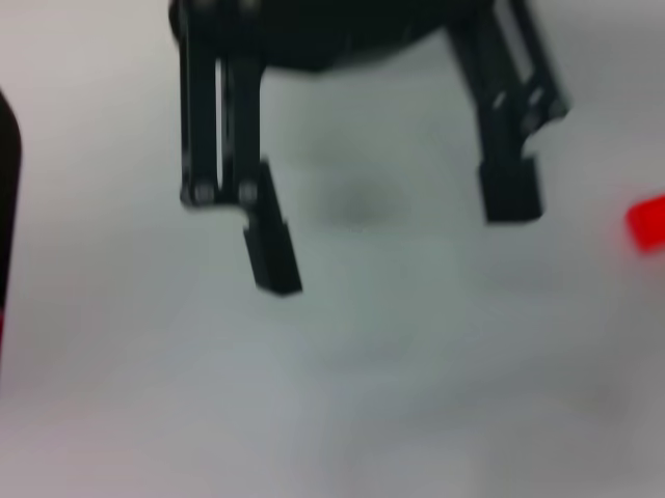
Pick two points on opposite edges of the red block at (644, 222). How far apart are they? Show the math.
True size: about 2.0 cm
Edges: (644, 199), (644, 253)
Size in the image = 253 - 199 = 54 px
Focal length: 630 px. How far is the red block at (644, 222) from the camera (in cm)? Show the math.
Depth = focal length * true size / size in the image = 630 * 2.0 / 54 = 23.3 cm
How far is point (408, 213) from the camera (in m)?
0.243
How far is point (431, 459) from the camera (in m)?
0.217
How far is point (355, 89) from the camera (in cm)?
25.8
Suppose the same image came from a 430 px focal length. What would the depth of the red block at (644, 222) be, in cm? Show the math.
Depth = focal length * true size / size in the image = 430 * 2.0 / 54 = 15.9 cm
